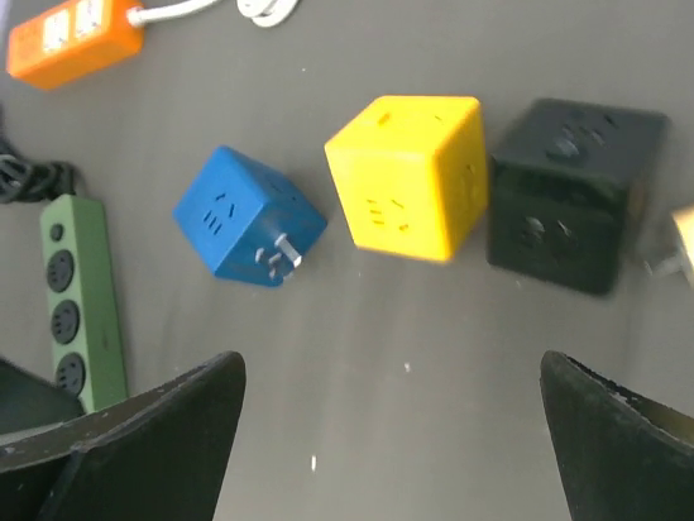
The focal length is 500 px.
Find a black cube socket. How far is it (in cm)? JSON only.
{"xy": [572, 167], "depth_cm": 18.2}
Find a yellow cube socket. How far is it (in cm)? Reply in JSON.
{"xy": [408, 158], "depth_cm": 21.5}
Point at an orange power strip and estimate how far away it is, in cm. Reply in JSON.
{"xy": [85, 34], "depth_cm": 43.2}
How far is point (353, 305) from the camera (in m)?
0.311
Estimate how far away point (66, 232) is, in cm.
41.1
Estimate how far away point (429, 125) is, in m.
0.228
